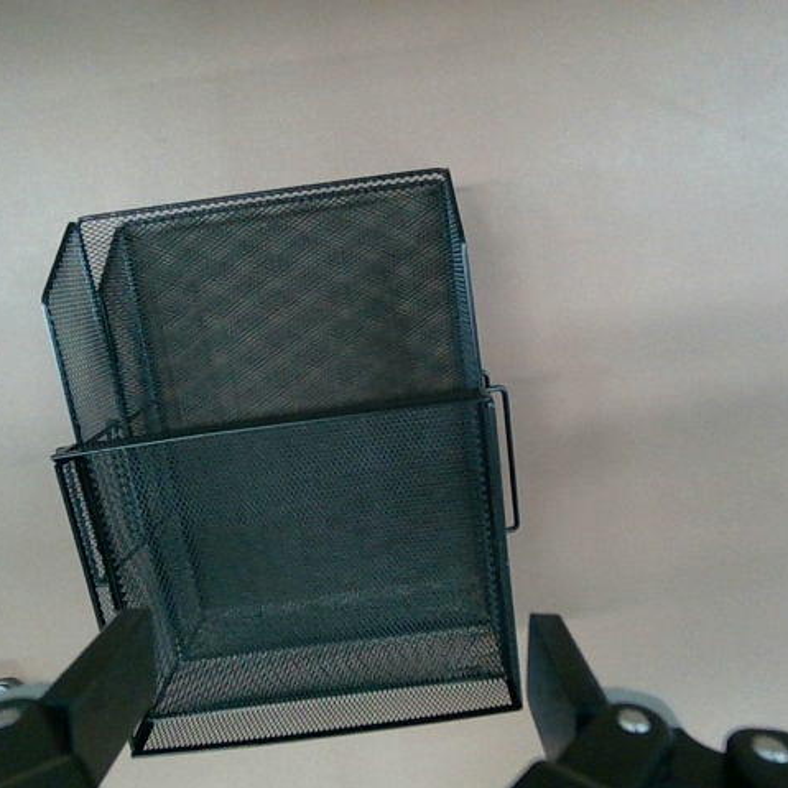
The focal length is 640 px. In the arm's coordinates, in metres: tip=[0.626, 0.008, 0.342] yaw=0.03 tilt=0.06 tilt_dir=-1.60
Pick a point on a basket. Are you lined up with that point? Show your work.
Basket: at (285, 477)
Going straight down, the gripper lands at: (372, 398)
Gap right in the picture ≈ -0.072 m
Gap up in the picture ≈ -0.064 m
Picture right, in the arm's axes = (cos(yaw), sin(yaw)) = (cos(0.03), sin(0.03)) = (1.000, 0.030)
Picture up, in the arm's axes = (-sin(yaw), cos(yaw)) = (-0.030, 1.000)
Move = gap right * picture right + gap up * picture up = -0.072 * (1.000, 0.030) + (-0.064) * (-0.030, 1.000) = (-0.070, -0.066) m
Goal = tip + move = (0.626, 0.008) + (-0.070, -0.066) = (0.556, -0.058) m
Length of the move = sqrt((-0.070)^2 + (-0.066)^2) = 0.096 m
Lined up (within 0.02 m)? 0.096 >= 0.02, so no
